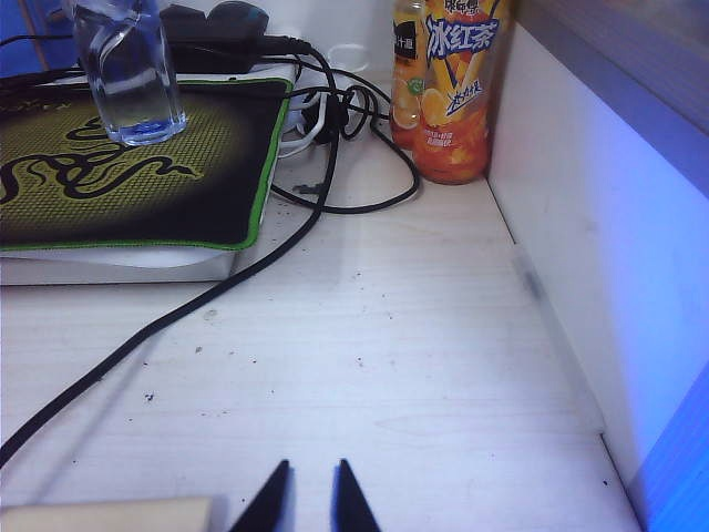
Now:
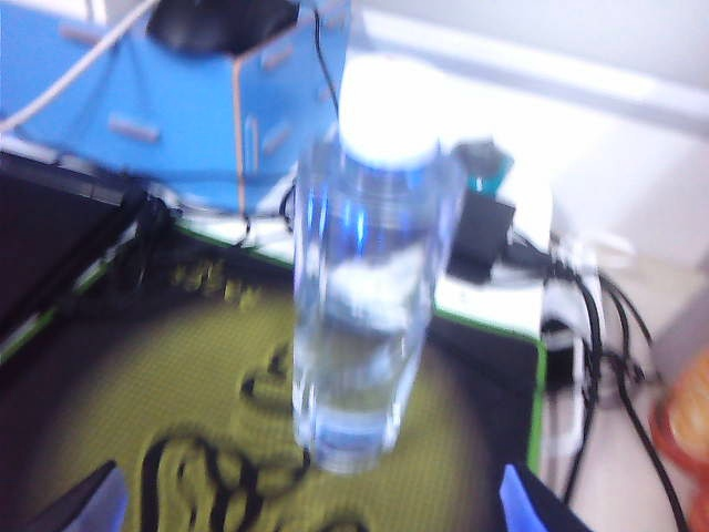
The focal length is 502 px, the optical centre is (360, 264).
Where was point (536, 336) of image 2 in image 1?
[285, 80]
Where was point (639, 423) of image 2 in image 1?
[385, 137]
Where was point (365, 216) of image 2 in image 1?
out of view
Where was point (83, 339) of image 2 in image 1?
out of view
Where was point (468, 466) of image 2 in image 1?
[237, 128]
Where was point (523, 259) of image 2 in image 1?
[271, 46]
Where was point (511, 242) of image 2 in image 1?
[261, 39]
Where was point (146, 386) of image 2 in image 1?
out of view
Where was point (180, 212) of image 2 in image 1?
out of view
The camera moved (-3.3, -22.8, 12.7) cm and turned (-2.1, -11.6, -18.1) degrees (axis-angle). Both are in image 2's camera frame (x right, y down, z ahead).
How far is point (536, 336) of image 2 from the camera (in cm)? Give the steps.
Same point in image 1: (285, 80)
Lens distortion: small
Without the rotation = (285, 80) rotated by (2.1, 11.6, 18.1) degrees = (450, 60)
Disparity in y = 60 - 336 = -276 px
Pixels from centre = 60 - 264 = -204 px
Depth = (focal length * move down - pixels from centre * move ahead) / disparity = (502 * (-22.8) - (-204) * 12.7) / (-276) = (-11445.6 - (-2590.8)) / (-276) = -8854.8 / (-276) = 32.1 cm
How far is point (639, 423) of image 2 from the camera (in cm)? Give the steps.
Same point in image 1: (385, 137)
Lens distortion: small
Without the rotation = (385, 137) rotated by (2.1, 11.6, 18.1) degrees = (532, 143)
Disparity in y = 143 - 423 = -280 px
Pixels from centre = 143 - 264 = -121 px
Depth = (focal length * move down - pixels from centre * move ahead) / disparity = (502 * (-22.8) - (-121) * 12.7) / (-280) = (-11445.6 - (-1536.7)) / (-280) = -9908.9 / (-280) = 35.4 cm
